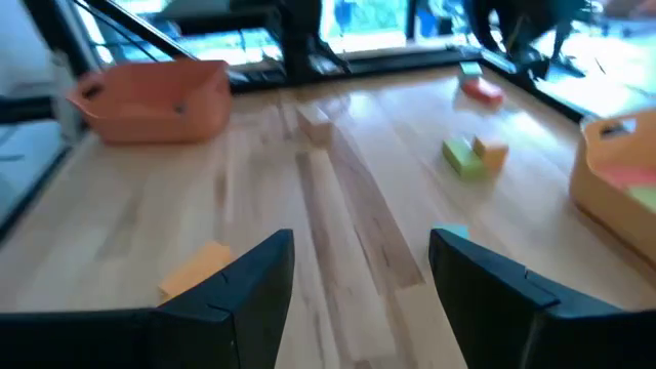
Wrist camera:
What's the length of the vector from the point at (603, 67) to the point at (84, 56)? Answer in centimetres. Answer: I'd say 330.2 cm.
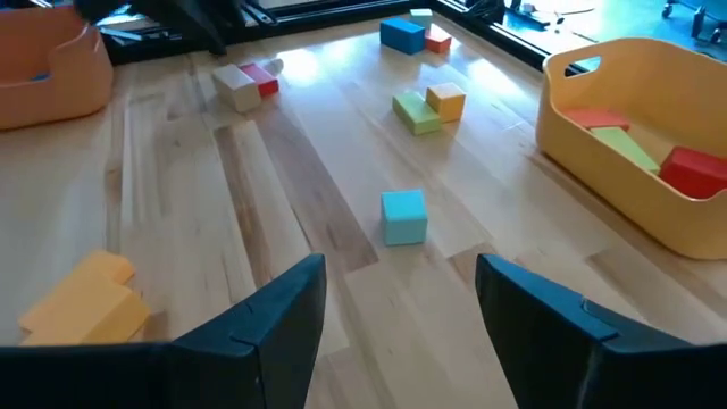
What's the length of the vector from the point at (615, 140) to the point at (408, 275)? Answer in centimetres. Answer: I'd say 22.0 cm.
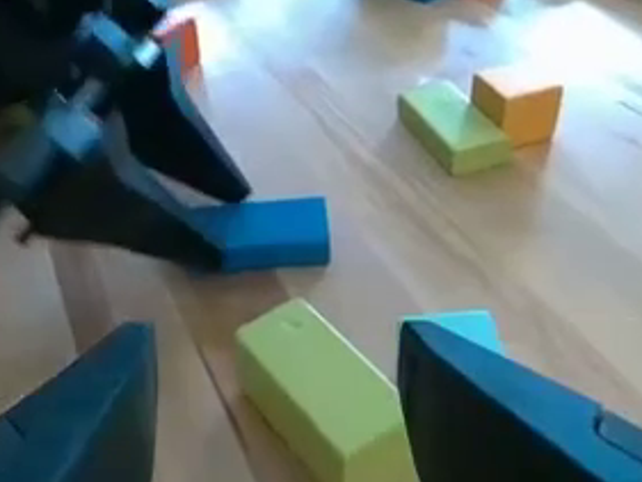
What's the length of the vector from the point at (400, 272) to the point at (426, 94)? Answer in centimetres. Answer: I'd say 11.8 cm.
